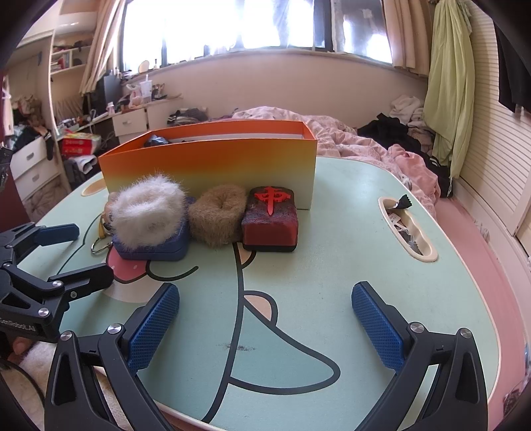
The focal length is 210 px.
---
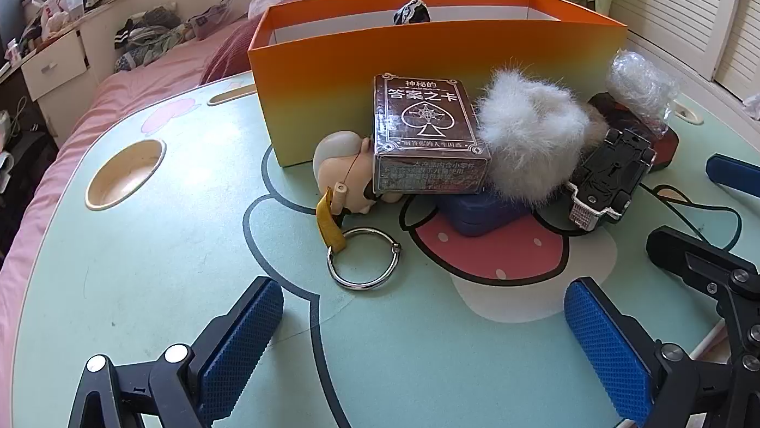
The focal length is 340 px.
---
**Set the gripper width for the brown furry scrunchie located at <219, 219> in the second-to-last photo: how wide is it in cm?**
~4.0 cm

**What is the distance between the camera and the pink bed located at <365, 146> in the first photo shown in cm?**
~57.7 cm

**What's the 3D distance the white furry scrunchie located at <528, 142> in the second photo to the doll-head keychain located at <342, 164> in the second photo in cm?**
~6.9 cm

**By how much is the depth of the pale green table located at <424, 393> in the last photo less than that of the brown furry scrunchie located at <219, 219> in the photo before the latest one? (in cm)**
4.8 cm

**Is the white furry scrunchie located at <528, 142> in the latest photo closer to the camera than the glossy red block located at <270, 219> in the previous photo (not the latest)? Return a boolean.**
True

